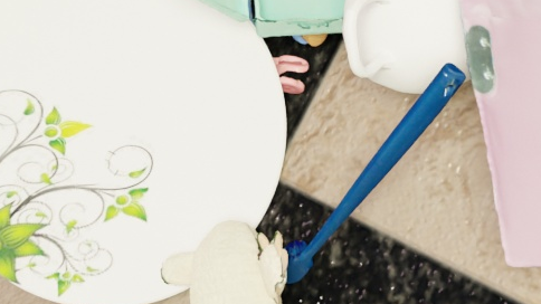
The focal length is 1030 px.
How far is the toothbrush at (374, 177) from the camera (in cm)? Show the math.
Opposite edges: (457, 66), (286, 271)
Real size across the view ~ 14.8 cm
Size in pixels = sqrt((457 - 286)**2 + (271 - 66)**2) = 267 px
Depth = focal length * real size / size in pixels = 1030 * 14.8 / 267 = 57.1 cm
